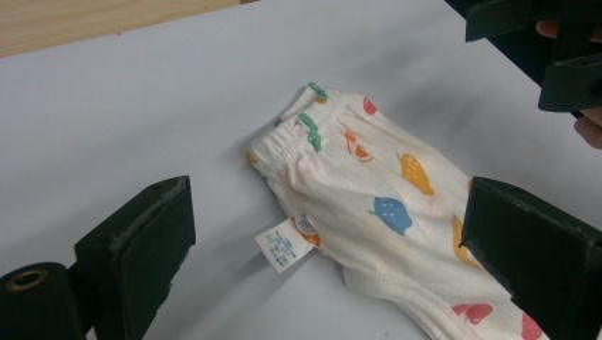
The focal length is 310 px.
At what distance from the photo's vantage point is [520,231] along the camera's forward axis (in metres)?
0.074

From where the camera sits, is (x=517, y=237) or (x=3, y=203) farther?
(x=3, y=203)

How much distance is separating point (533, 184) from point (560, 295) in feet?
0.869

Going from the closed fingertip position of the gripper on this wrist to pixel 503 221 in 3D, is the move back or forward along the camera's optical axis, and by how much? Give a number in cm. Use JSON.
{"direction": "back", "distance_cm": 3.4}

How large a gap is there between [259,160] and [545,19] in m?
0.211

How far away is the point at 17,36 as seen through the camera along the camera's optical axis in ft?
0.654

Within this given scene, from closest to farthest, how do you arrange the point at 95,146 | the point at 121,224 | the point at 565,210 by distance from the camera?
the point at 121,224
the point at 95,146
the point at 565,210

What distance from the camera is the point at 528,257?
72 millimetres

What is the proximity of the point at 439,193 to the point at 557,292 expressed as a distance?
170 millimetres

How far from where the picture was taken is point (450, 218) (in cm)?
21.6

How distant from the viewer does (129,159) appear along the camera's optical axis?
0.164 metres

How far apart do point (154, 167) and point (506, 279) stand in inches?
6.35

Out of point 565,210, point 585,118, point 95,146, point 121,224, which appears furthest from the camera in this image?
point 565,210

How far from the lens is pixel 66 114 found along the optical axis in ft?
0.536

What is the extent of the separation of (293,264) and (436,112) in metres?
0.200

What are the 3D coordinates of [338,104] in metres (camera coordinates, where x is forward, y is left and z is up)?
(0.208, -0.025, 0.045)

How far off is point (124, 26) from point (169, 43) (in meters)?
0.052

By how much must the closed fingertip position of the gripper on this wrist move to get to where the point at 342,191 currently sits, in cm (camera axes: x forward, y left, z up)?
(5.5, -1.3, -0.4)

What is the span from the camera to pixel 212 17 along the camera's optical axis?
23.9cm

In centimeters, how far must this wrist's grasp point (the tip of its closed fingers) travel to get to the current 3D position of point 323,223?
5.5

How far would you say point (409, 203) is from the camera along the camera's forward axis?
20.5 centimetres

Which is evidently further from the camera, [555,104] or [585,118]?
[585,118]

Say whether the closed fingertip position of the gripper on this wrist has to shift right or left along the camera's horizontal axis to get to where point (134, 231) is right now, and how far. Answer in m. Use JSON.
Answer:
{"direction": "left", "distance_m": 0.045}

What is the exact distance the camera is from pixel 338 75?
257 mm

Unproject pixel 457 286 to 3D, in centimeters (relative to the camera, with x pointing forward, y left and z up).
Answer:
(18.0, -9.2, -6.9)

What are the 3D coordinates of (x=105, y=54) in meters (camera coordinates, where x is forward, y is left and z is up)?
(0.190, 0.121, 0.072)
